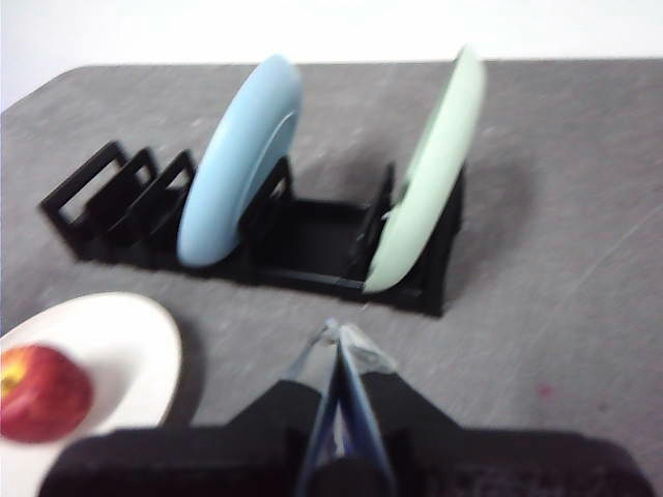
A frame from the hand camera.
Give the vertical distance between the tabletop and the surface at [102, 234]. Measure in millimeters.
~38 millimetres

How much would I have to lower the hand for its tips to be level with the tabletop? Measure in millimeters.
~216 millimetres

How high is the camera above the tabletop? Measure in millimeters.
~327 millimetres

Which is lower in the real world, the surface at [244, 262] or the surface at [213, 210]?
The surface at [244, 262]

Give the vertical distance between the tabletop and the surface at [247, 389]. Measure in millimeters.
~0 millimetres

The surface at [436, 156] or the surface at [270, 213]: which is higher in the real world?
The surface at [436, 156]

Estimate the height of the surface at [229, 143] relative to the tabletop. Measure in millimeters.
~165 millimetres

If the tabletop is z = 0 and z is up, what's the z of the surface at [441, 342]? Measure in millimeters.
~0 millimetres

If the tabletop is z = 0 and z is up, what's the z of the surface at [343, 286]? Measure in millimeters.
~18 millimetres

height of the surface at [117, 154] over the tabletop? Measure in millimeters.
~64 millimetres

